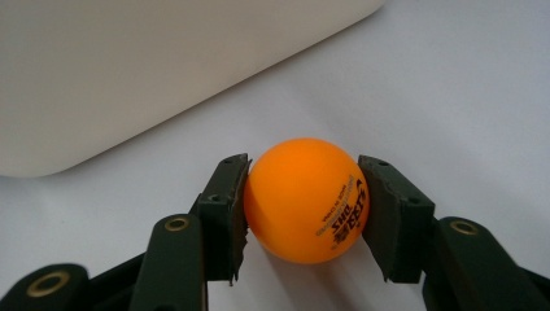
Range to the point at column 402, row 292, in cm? approximately 10.1 centimetres
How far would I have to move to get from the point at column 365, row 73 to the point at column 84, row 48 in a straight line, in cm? approximately 13.3 centimetres
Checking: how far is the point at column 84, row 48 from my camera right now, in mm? approximately 97 millimetres
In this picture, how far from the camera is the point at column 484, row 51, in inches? approximately 6.3 inches
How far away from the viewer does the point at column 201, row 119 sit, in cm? approximately 15.0 centimetres
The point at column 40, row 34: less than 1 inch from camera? nope
